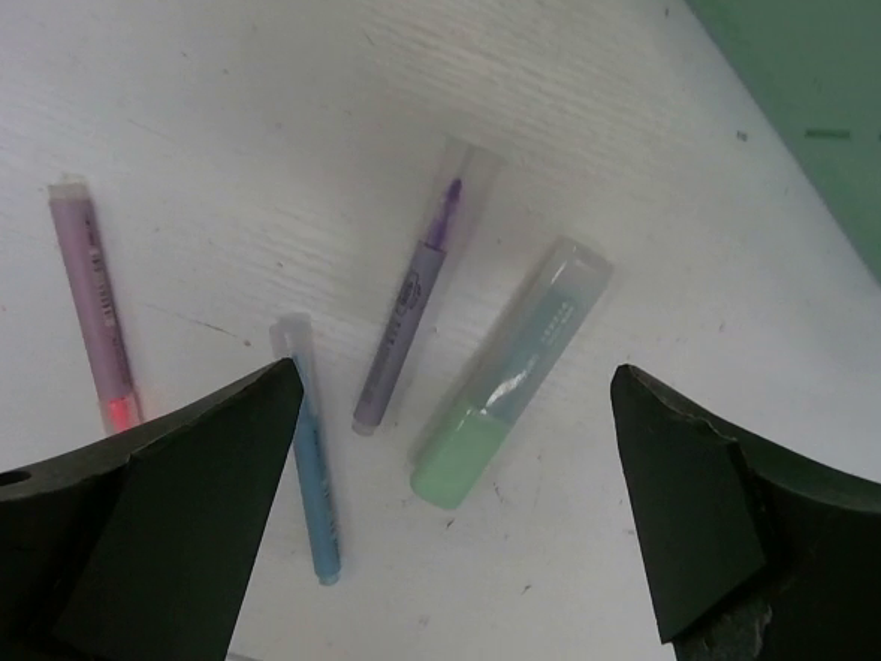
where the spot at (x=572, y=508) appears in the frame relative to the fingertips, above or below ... below
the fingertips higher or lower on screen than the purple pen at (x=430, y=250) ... lower
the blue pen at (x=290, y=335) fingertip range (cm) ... 10.1
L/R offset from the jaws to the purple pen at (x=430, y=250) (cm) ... left 1.2
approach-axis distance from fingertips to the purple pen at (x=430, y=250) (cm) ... 7.1
